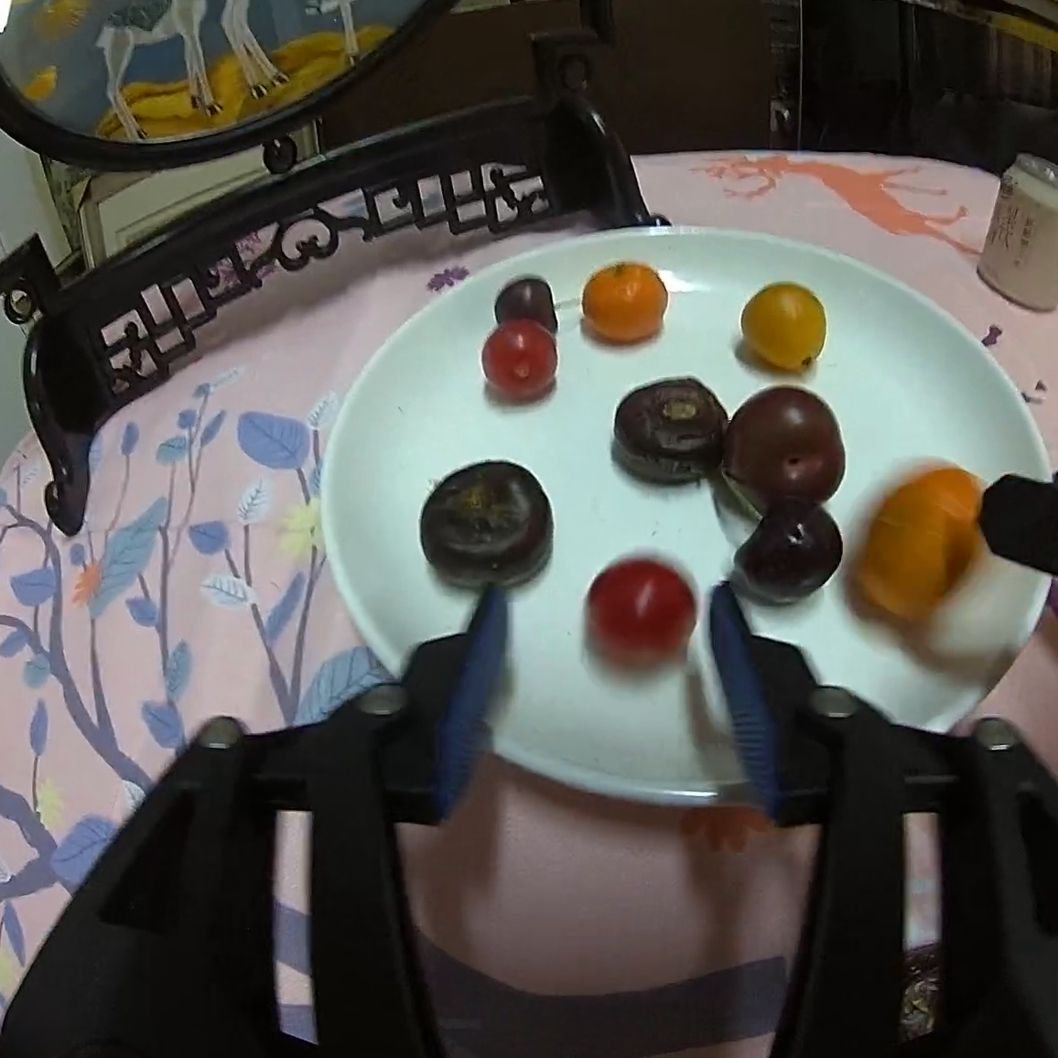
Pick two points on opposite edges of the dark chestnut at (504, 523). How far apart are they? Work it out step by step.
Real size ≈ 3.9 cm
Opposite edges: (420, 523), (552, 523)
Size in the image = 552 - 420 = 132 px
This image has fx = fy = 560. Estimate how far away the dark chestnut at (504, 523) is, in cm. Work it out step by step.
Distance from the camera = focal length × real size / size in the image = 560 × 3.9 / 132 = 16.5 cm
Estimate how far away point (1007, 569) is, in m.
0.136
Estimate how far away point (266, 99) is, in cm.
20.3
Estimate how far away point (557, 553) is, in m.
0.177
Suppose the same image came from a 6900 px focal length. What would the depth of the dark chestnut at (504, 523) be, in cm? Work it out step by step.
Distance from the camera = focal length × real size / size in the image = 6900 × 3.9 / 132 = 203.9 cm
